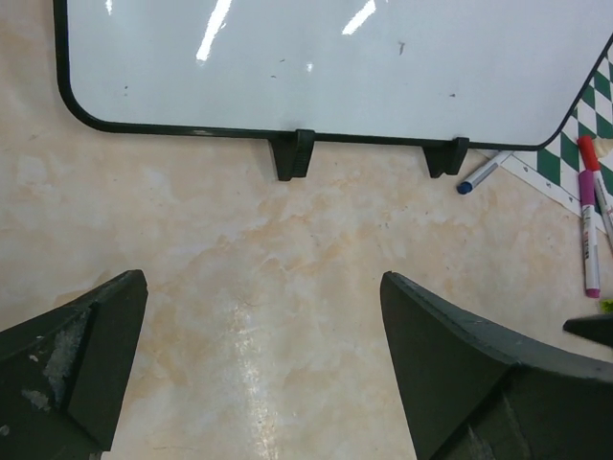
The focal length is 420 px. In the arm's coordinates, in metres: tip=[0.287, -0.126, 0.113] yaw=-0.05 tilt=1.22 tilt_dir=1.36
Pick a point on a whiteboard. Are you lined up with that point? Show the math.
Whiteboard: pixel (406, 69)
Where the gripper would land if lowered vertically: (186, 313)
Offset right in the picture ~ 0.123 m
Offset up in the picture ~ 0.160 m
Picture right, in the arm's axes = (cos(yaw), sin(yaw)) = (cos(-0.05), sin(-0.05)) = (0.999, -0.050)
Picture up, in the arm's axes = (-sin(yaw), cos(yaw)) = (0.050, 0.999)
Move = offset right * picture right + offset up * picture up = 0.123 * (0.999, -0.050) + 0.160 * (0.050, 0.999) = (0.131, 0.154) m
Goal = tip + move = (0.287, -0.126) + (0.131, 0.154) = (0.418, 0.028) m
Length of the move = sqrt(0.131**2 + 0.154**2) = 0.202 m
Lined up (within 0.02 m)? 0.202 >= 0.02, so no
